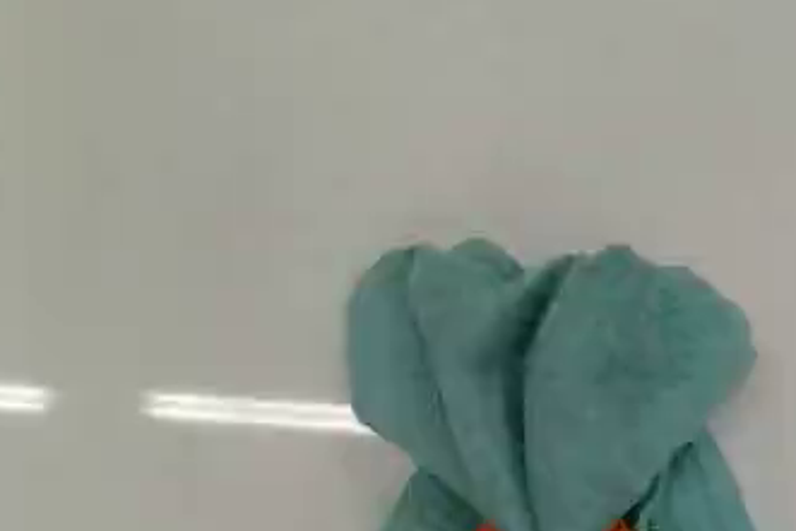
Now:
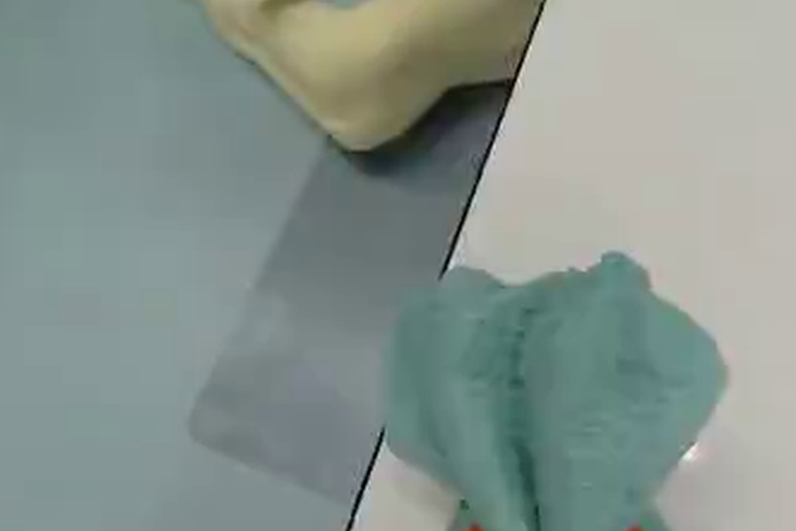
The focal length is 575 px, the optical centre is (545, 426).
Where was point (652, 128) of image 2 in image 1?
[43, 388]
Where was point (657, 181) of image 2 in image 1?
[59, 471]
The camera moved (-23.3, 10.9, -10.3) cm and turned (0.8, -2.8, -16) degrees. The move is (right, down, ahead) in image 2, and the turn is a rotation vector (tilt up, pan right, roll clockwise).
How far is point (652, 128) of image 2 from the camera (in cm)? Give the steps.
Match in image 1: (43, 388)
Lens distortion: too large to triangulate
Depth ≈ 33.0 cm
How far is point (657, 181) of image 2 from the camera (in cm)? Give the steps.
Match in image 1: (59, 471)
Lens distortion: small
With the camera's turn undone = (59, 471) rotated by (-0.8, 2.8, 16) degrees = (110, 350)
Shift in x = 110 - 657 = -547 px
Pixels from centre = 110 - 545 = -435 px
Depth = (focal length * move right - pixels from centre * move ahead) / shift = (575 * (-23.3) - (-435) * (-10.3)) / (-547) = (-13397.5 - 4480.5) / (-547) = -17878 / (-547) = 32.7 cm
